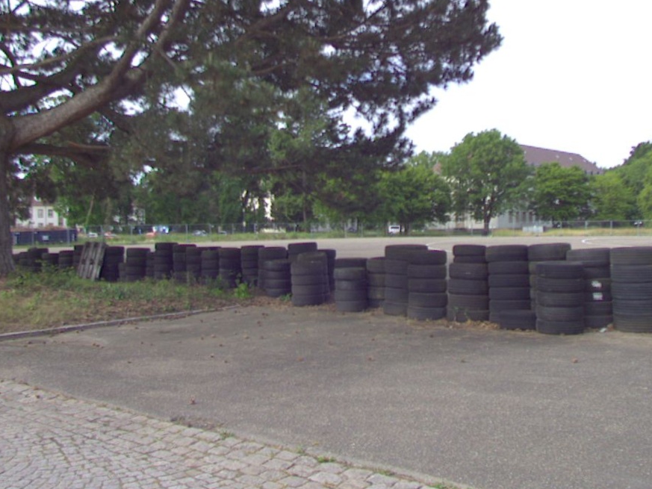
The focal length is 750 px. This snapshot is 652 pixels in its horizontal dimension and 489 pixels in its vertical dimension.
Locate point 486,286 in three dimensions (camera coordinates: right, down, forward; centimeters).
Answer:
(245, 61, 1135)

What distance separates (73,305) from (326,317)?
421cm

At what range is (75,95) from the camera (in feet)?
54.7

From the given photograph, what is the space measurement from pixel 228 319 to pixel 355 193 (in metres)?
4.65

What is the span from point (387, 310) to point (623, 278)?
406cm

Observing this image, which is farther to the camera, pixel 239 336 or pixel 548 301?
pixel 239 336

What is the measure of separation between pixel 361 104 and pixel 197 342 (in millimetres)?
7147

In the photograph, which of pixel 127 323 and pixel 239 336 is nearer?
pixel 239 336

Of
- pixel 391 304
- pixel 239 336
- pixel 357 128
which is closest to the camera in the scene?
pixel 239 336

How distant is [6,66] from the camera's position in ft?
55.3

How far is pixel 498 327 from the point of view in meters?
10.8

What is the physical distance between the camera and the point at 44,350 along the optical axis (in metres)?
9.28

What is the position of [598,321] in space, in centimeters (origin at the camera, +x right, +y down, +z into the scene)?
(368, 101, 1004)

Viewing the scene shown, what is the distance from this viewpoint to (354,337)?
9977 millimetres

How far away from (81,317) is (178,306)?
1.96 metres

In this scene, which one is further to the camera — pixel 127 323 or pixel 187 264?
pixel 187 264

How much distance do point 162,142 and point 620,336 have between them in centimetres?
681

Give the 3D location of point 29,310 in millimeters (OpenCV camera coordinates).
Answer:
(-4736, 1033, 11970)

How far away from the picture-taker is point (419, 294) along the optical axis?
1184cm

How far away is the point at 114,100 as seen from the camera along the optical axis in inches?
537

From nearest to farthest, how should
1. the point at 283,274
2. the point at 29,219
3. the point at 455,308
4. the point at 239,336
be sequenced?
1. the point at 239,336
2. the point at 455,308
3. the point at 283,274
4. the point at 29,219

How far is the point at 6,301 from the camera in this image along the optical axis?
12583 millimetres

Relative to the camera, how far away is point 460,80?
49.0 ft
